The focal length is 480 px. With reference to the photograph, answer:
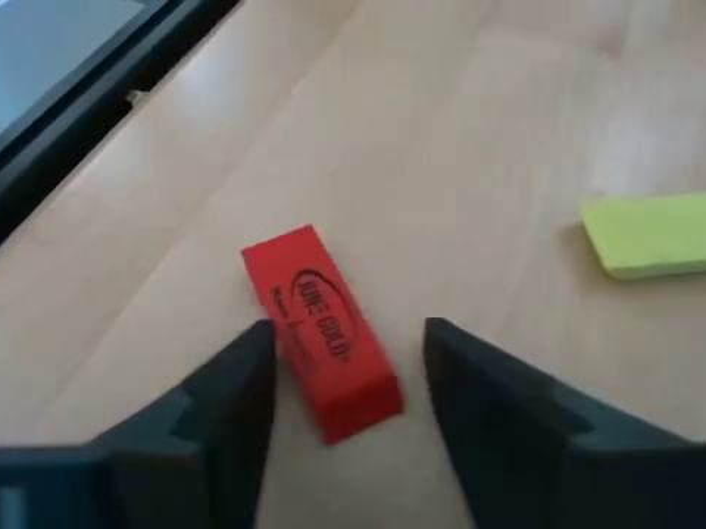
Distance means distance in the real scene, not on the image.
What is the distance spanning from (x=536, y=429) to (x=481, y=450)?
0.016 metres

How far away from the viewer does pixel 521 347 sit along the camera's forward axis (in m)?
0.098

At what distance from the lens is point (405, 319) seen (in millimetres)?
93

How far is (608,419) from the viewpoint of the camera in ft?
0.209

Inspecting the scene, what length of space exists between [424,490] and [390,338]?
2.6cm

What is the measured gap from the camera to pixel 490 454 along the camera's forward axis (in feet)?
0.246

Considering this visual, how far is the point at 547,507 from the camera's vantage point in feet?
0.196

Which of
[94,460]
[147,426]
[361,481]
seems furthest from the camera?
[361,481]

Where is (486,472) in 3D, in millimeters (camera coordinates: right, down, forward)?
(21, 32, 76)

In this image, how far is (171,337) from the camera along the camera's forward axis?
0.090 m

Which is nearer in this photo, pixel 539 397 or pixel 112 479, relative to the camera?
pixel 112 479

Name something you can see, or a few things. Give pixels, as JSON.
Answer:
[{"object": "yellow eraser", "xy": [683, 232]}, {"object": "red eraser", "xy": [322, 335]}]

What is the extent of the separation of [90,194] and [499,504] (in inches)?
4.51

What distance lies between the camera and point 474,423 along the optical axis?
0.261ft

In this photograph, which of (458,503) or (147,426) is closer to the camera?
(147,426)

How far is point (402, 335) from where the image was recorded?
0.091 m

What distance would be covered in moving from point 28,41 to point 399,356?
161.4 centimetres

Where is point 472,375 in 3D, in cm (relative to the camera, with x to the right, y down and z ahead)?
(1.9, 1.8, 8.0)
